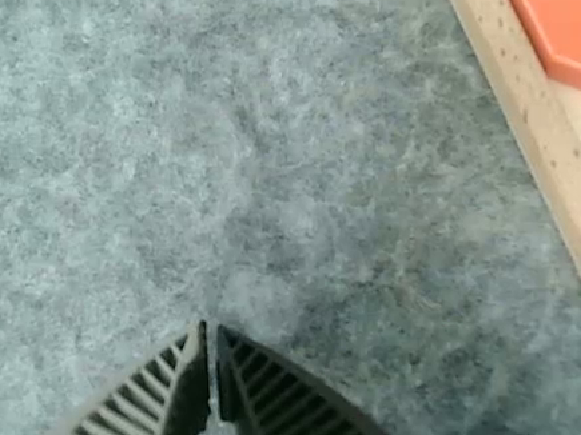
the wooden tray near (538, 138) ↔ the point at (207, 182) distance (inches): 3.0
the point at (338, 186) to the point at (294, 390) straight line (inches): 2.2
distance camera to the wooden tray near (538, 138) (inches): 5.5
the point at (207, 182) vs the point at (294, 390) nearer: point at (294, 390)
